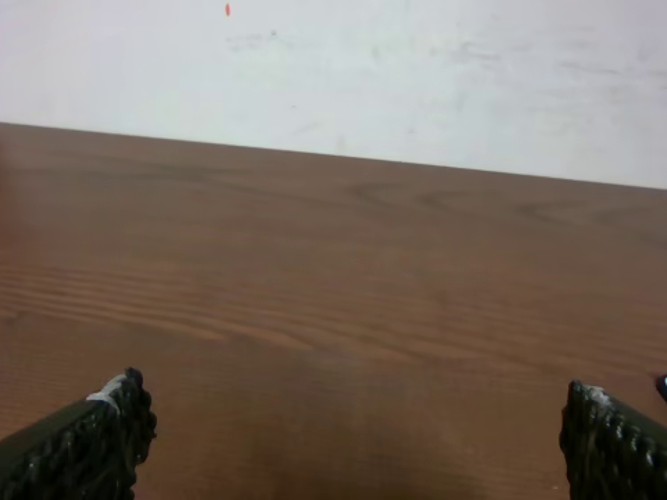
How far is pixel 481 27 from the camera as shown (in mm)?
504

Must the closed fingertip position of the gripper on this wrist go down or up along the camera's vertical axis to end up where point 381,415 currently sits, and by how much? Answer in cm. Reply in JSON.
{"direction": "down", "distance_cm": 6.9}

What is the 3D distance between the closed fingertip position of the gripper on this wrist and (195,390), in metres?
0.22

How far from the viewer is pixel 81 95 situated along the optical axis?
0.62m

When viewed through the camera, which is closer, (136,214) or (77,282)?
(77,282)

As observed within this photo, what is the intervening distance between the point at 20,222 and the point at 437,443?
1.408 ft

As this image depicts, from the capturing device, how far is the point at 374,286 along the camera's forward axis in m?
0.38

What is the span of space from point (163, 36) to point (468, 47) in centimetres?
36.9

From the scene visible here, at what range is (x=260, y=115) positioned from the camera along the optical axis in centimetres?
59.6

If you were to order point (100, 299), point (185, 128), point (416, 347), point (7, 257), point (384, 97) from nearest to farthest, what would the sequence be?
point (416, 347) < point (100, 299) < point (7, 257) < point (384, 97) < point (185, 128)

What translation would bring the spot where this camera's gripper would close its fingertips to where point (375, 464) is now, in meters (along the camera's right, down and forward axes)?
(0.019, 0.087, 0.157)

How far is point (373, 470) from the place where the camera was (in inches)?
9.82

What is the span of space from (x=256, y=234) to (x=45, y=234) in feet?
0.63

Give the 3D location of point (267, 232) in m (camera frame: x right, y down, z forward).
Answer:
(-0.064, -0.017, 0.450)

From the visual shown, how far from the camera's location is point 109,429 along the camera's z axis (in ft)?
0.29

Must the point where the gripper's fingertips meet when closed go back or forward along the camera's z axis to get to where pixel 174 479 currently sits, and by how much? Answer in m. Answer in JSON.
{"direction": "forward", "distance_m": 0.148}

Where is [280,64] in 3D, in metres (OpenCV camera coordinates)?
(-0.065, -0.228, 0.558)

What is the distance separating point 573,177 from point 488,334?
35.7cm

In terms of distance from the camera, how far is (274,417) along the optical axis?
0.28 m

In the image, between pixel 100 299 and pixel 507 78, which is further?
pixel 507 78

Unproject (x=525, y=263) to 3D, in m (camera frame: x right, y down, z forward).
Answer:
(0.185, 0.013, 0.422)

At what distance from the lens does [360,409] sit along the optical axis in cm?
28.2

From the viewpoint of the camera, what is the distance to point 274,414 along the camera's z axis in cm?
27.7

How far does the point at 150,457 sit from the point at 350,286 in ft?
0.63

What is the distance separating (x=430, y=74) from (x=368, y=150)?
4.86 inches

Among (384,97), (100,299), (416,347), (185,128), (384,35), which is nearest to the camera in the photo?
(416,347)

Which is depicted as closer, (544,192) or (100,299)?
(100,299)
